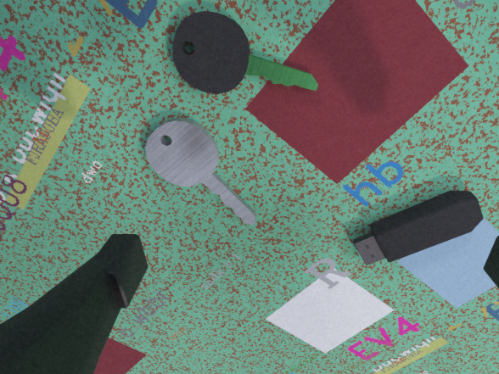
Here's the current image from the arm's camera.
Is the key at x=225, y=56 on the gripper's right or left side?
Left

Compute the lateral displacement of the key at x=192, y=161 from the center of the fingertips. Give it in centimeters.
Left by 4.2 centimeters

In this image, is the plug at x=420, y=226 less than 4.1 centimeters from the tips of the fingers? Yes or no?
No

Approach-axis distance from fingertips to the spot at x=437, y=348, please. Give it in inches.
About 1.6 inches

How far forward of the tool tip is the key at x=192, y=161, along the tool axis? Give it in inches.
About 1.5 inches

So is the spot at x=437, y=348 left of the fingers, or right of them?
Right

